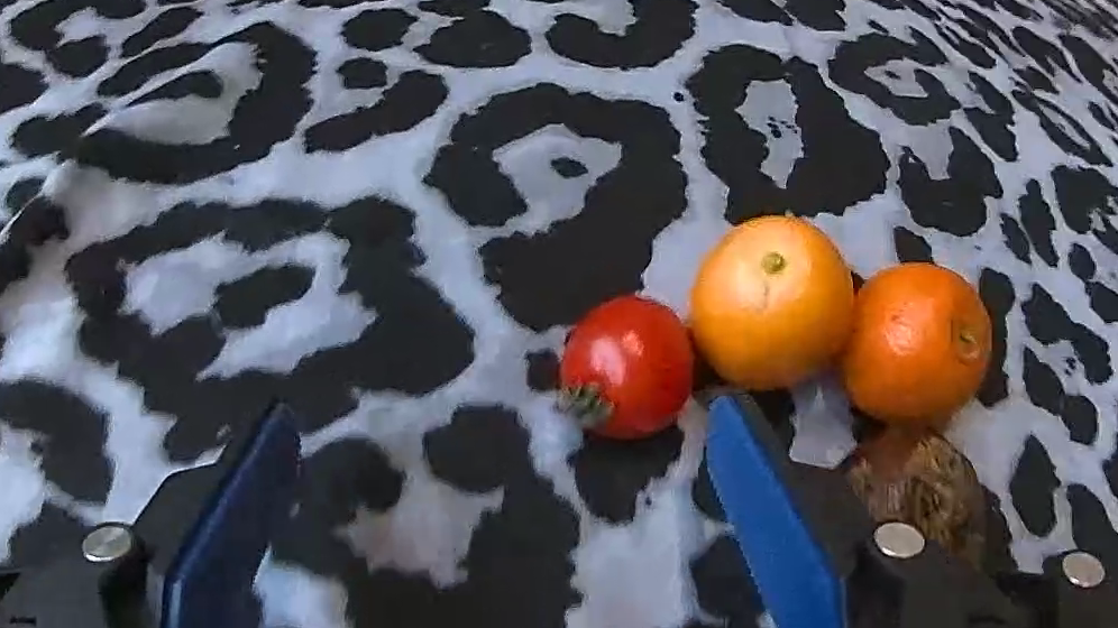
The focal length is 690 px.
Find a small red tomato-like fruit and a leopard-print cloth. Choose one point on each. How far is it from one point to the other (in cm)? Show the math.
Small red tomato-like fruit: pixel (625, 362), depth ≈ 13.0 cm
Leopard-print cloth: pixel (283, 177), depth ≈ 17.9 cm
Gap across the image ≈ 9.1 cm
Depth gap = 17.9 − 13.0 = 4.9 cm
Straight-line distance = √(gap across the image² + depth gap²) = √(9.1² + 4.9²) = 10.3 cm
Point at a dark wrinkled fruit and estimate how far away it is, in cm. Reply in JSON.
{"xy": [922, 478], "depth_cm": 11.4}
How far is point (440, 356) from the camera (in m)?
0.151
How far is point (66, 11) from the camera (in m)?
0.213
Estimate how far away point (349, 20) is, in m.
0.221
